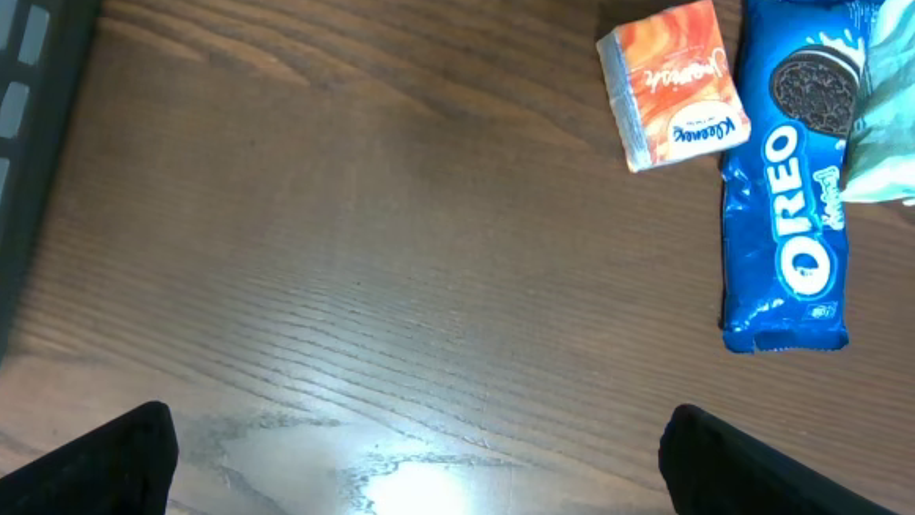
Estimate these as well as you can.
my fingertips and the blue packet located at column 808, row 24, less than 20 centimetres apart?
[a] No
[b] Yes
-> a
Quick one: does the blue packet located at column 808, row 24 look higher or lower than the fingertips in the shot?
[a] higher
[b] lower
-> a
